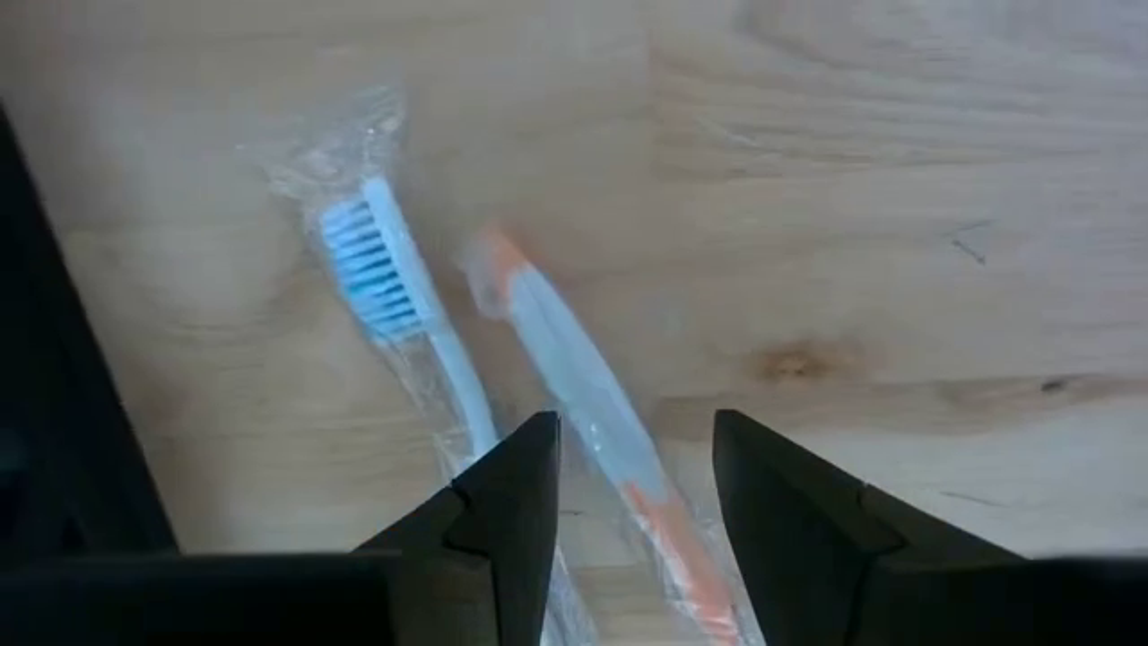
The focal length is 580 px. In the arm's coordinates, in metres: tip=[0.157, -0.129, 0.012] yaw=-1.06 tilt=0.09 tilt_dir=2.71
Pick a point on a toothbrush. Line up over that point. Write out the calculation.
Toothbrush: at (580, 377)
Spot straight below the gripper: (631, 373)
Error right in the image ≈ -0.011 m
Error up in the image ≈ -0.001 m
Image right, in the arm's axes = (cos(yaw), sin(yaw)) = (cos(-1.06), sin(-1.06)) = (0.489, -0.872)
Image up, in the arm's axes = (-sin(yaw), cos(yaw)) = (0.872, 0.489)
Move = error right * image right + error up * image up = -0.011 * (0.489, -0.872) + (-0.001) * (0.872, 0.489) = (-0.006, 0.009) m
Target = tip + move = (0.157, -0.129) + (-0.006, 0.009) = (0.151, -0.120) m
Length of the move = sqrt((-0.006)^2 + 0.009^2) = 0.011 m
Lined up already (within 0.02 m)? 0.011 < 0.02, so yes
